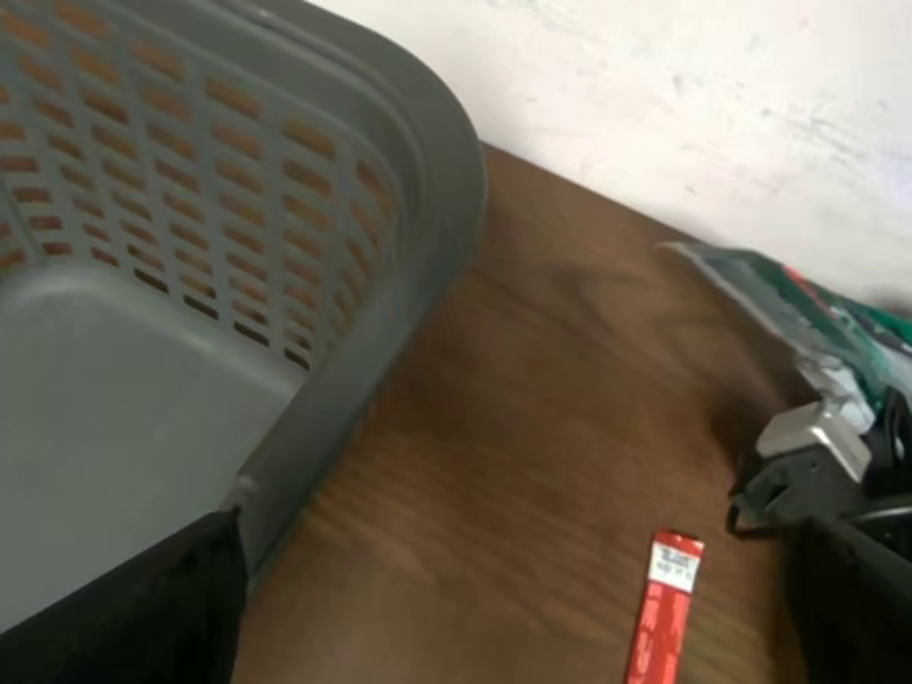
Looking down the gripper's axis, the fingertips are behind the basket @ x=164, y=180 by 0.26 metres.
Lining my fingers up with the basket takes a sideways move of 0.17 metres to the left.
